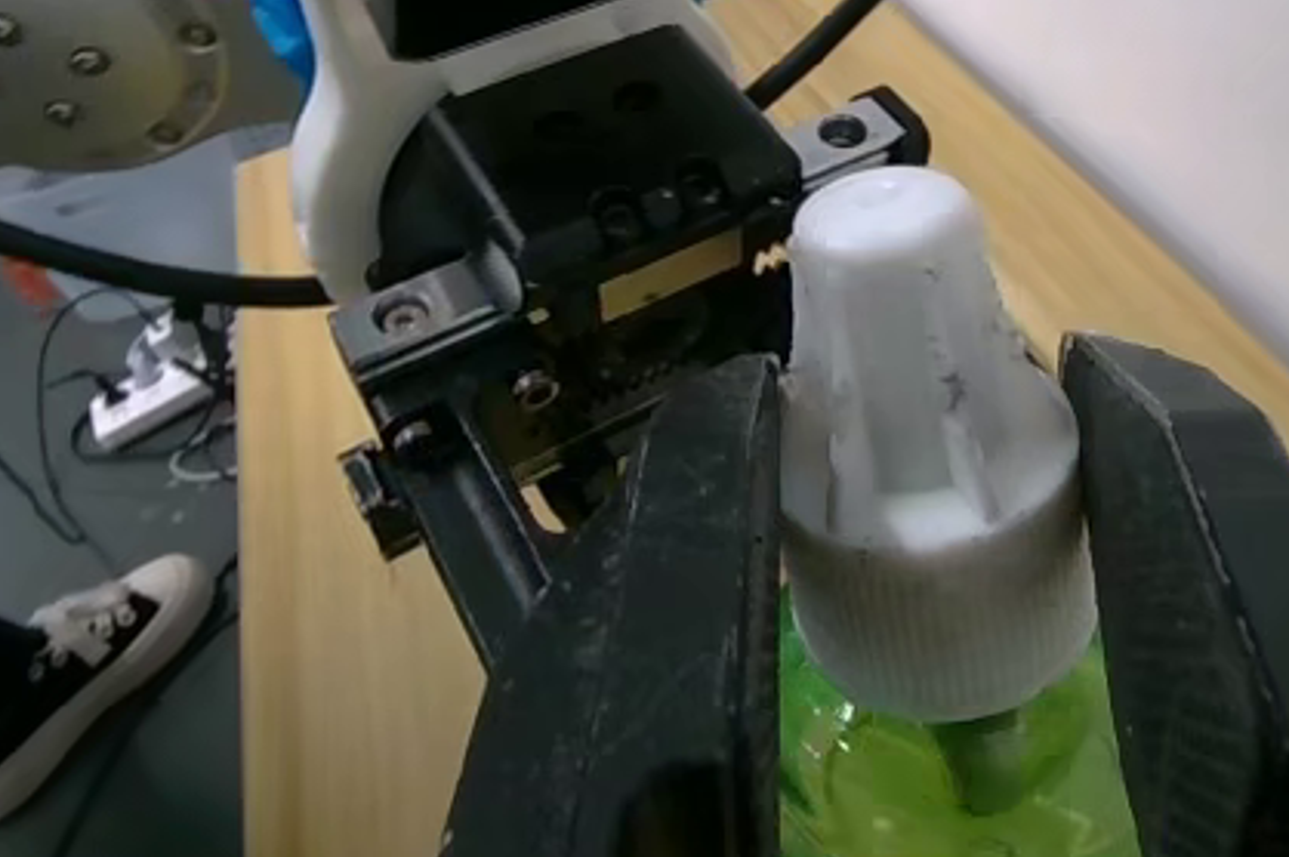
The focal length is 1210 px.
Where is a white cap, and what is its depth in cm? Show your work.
Pixel: (935, 556)
Edge pixels: (894, 167), (954, 719)
Apparent size = √((954 − 894)² + (719 − 167)²) = 555 px
True size ≈ 4.5 cm
Distance from the camera = focal length × true size / apparent size = 1210 × 4.5 / 555 = 9.8 cm
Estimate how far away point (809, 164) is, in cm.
14.9
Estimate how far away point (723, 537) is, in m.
0.070
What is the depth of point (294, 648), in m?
0.338
